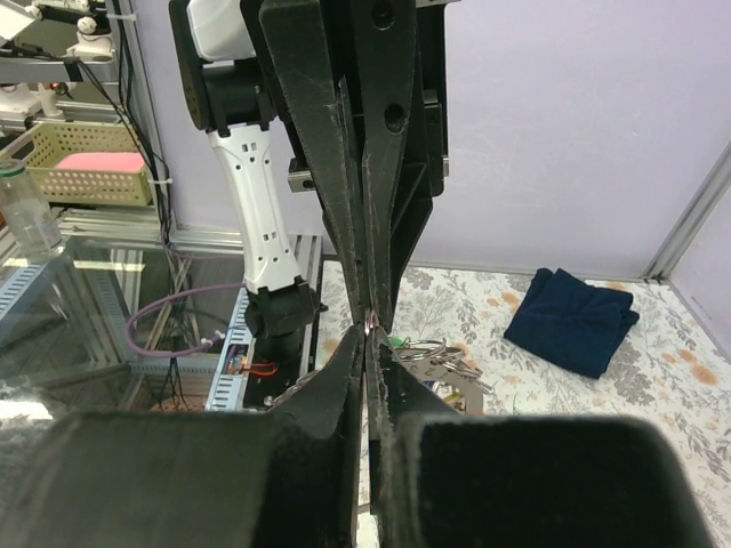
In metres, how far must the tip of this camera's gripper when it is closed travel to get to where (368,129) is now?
0.071

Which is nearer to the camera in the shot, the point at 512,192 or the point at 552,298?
the point at 552,298

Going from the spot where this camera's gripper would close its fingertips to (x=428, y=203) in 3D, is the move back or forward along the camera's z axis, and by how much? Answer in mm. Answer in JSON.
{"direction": "forward", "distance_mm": 66}

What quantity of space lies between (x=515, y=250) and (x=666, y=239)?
0.312 meters

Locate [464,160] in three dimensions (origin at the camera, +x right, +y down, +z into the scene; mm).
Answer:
(171, -214, 804)

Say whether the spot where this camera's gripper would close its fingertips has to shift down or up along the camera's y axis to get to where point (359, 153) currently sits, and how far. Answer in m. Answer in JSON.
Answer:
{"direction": "up", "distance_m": 0.064}

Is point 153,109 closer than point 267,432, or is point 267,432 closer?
point 267,432

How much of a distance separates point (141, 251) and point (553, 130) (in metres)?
0.777

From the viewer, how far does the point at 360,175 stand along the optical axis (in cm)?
16.5

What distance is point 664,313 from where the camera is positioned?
33.10 inches

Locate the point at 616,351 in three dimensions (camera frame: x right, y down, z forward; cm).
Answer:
(41.7, 12.2, 75.0)

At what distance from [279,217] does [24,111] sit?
103.2 cm

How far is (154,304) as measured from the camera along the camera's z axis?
28.04 inches

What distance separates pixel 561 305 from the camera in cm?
77.7

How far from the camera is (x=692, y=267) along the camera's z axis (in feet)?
2.901

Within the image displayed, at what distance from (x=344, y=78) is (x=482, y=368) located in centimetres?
60.7

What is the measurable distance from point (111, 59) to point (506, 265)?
0.803 meters

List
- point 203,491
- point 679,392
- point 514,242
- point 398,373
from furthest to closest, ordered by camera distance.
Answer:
point 514,242, point 679,392, point 398,373, point 203,491

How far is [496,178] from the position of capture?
32.61 inches

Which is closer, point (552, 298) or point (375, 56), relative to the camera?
point (375, 56)

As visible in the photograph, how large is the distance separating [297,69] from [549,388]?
2.139ft

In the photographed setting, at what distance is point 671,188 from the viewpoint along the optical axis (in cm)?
84.3

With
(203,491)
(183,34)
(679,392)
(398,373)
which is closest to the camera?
(203,491)

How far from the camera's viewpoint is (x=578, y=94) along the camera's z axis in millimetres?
729

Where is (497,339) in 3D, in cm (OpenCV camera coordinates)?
(21.2, 10.0, 74.2)

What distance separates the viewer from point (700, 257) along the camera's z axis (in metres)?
0.866

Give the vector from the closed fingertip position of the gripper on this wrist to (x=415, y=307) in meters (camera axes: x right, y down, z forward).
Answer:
(0.080, 0.031, 0.631)
